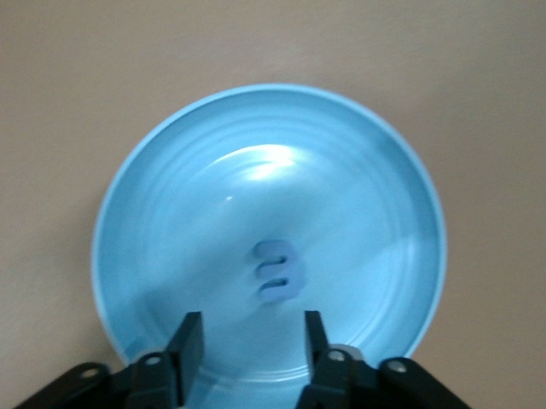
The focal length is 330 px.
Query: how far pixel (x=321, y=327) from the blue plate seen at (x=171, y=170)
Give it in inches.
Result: 4
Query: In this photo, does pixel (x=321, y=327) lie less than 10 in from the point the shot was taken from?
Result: Yes
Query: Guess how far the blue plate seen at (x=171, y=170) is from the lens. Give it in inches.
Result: 7
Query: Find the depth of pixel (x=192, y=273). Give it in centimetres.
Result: 20
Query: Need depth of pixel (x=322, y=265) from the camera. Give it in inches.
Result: 8
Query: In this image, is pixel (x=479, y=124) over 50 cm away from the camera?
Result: No
